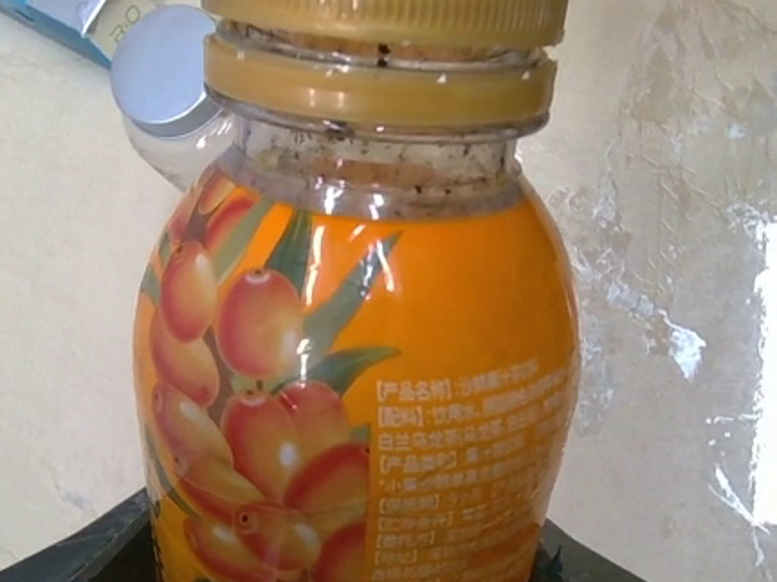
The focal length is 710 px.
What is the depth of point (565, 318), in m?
0.084
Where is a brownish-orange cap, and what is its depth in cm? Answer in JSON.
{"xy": [404, 33], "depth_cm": 6.2}
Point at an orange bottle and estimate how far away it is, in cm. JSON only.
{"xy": [356, 339], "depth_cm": 7.0}
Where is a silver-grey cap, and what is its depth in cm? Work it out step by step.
Pixel: (155, 67)
Edge pixels: (159, 8), (167, 137)
Size in pixels = sqrt((167 - 159)^2 + (137 - 8)^2) = 129 px
Actual size: about 5.5 cm
Distance = focal length * actual size / size in pixels = 710 * 5.5 / 129 = 30.3 cm
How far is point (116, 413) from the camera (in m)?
0.413
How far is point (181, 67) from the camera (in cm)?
28.3
